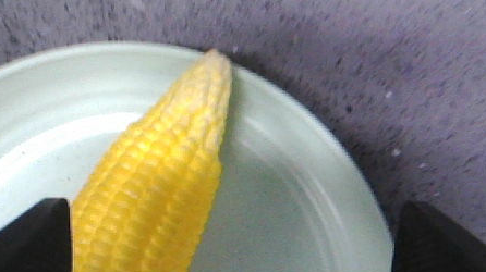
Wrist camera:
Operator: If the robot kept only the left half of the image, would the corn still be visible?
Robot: Yes
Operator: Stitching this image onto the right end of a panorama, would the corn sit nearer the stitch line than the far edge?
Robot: Yes
